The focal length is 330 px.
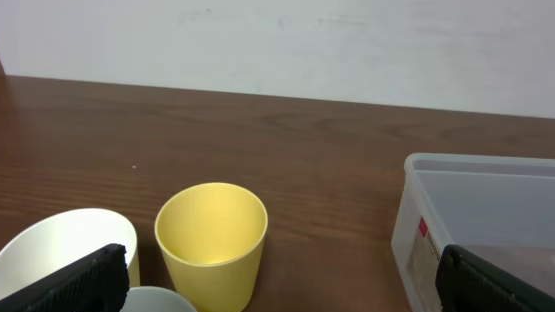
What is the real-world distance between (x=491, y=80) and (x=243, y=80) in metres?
0.441

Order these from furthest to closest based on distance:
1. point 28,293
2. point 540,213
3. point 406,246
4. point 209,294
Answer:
point 540,213 > point 406,246 > point 209,294 > point 28,293

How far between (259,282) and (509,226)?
25.0 centimetres

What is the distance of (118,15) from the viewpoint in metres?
0.552

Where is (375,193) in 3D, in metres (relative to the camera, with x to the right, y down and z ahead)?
(0.118, 0.045, 0.390)

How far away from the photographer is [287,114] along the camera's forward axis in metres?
0.551

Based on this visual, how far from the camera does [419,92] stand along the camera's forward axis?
23.02 inches

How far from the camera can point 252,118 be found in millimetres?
533

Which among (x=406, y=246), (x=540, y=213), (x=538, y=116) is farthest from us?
(x=538, y=116)

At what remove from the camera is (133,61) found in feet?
1.953

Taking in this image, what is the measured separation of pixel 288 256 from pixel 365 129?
29.0cm

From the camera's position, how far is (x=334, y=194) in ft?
1.258

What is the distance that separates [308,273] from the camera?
0.953ft

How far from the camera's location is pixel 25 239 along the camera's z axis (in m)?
0.204

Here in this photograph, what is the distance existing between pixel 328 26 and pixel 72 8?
442 mm

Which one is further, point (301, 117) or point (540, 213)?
point (301, 117)

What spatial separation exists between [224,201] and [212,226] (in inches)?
1.09

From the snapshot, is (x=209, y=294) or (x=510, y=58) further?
(x=510, y=58)

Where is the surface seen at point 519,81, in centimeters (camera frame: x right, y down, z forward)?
(42.6, -13.1, 56.1)

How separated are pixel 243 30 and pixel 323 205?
1.120ft

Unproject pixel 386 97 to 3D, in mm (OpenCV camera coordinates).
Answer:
(200, -108, 594)

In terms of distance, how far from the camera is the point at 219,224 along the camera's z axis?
26.9 centimetres
